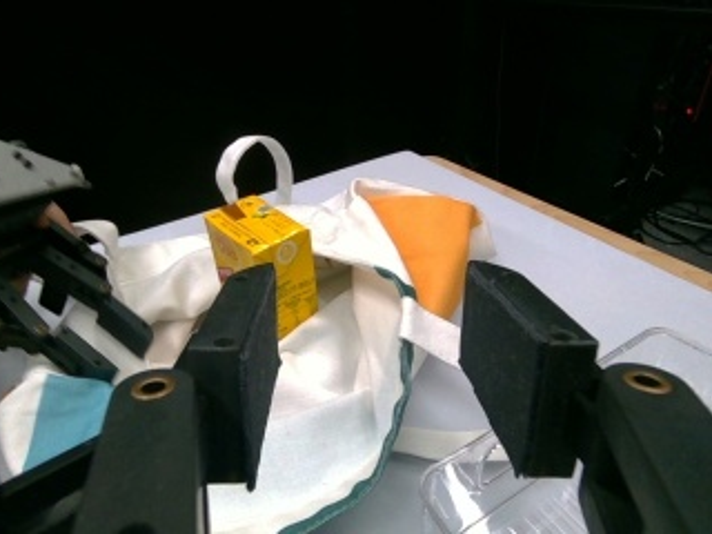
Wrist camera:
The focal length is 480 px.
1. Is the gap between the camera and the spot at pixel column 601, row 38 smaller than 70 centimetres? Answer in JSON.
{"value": false}
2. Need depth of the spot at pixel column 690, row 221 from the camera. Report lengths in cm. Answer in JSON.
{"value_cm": 173.2}
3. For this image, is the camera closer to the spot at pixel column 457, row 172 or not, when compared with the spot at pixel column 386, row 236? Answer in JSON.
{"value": false}
